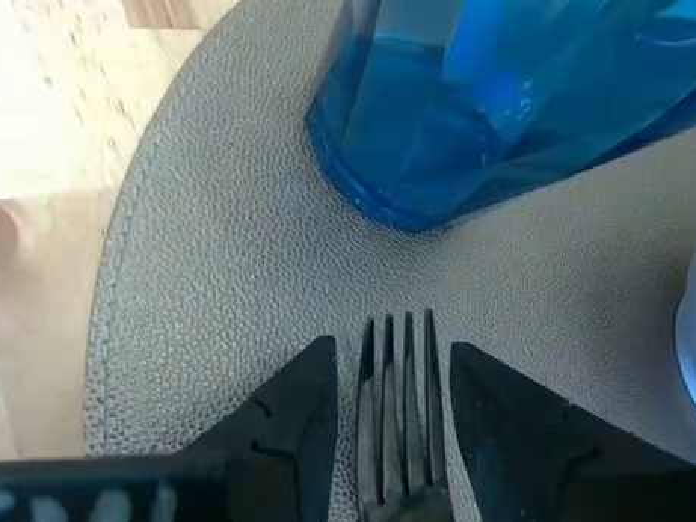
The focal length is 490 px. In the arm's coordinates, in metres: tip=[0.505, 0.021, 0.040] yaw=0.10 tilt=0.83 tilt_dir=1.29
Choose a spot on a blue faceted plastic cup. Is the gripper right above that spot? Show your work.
Blue faceted plastic cup: pixel (532, 91)
Where the gripper would land: (369, 376)
Error right in the picture ≈ 0.006 m
Error up in the picture ≈ 0.042 m
Picture right, in the arm's axes = (cos(yaw), sin(yaw)) = (cos(0.10), sin(0.10)) = (0.995, 0.100)
Picture up, in the arm's axes = (-sin(yaw), cos(yaw)) = (-0.100, 0.995)
Move = error right * picture right + error up * picture up = 0.006 * (0.995, 0.100) + 0.042 * (-0.100, 0.995) = (0.002, 0.042) m
New position = tip + move = (0.505, 0.021) + (0.002, 0.042) = (0.507, 0.063) m
Distance to move = sqrt(0.002^2 + 0.042^2) = 0.042 m
Lined up (within 0.02 m)? 0.042 >= 0.02, so no
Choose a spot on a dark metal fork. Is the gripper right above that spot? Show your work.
Dark metal fork: pixel (412, 429)
Where the gripper would land: (369, 376)
Error right in the picture ≈ 0.012 m
Error up in the picture ≈ -0.012 m
Picture right, in the arm's axes = (cos(yaw), sin(yaw)) = (cos(0.10), sin(0.10)) = (0.995, 0.100)
Picture up, in the arm's axes = (-sin(yaw), cos(yaw)) = (-0.100, 0.995)
Move = error right * picture right + error up * picture up = 0.012 * (0.995, 0.100) + (-0.012) * (-0.100, 0.995) = (0.013, -0.011) m
New position = tip + move = (0.505, 0.021) + (0.013, -0.011) = (0.518, 0.010) m
Distance to move = sqrt(0.013^2 + (-0.011)^2) = 0.017 m
Lined up (within 0.02 m)? 0.017 < 0.02, so yes
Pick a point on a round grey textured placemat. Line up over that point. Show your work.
Round grey textured placemat: pixel (216, 316)
Where the gripper would land: (369, 376)
Error right in the picture ≈ -0.039 m
Error up in the picture ≈ 0.012 m
Picture right, in the arm's axes = (cos(yaw), sin(yaw)) = (cos(0.10), sin(0.10)) = (0.995, 0.100)
Picture up, in the arm's axes = (-sin(yaw), cos(yaw)) = (-0.100, 0.995)
Move = error right * picture right + error up * picture up = -0.039 * (0.995, 0.100) + 0.012 * (-0.100, 0.995) = (-0.040, 0.008) m
New position = tip + move = (0.505, 0.021) + (-0.040, 0.008) = (0.465, 0.029) m
Distance to move = sqrt((-0.040)^2 + 0.008^2) = 0.041 m
Already lined up (within 0.02 m)? 0.041 >= 0.02, so no
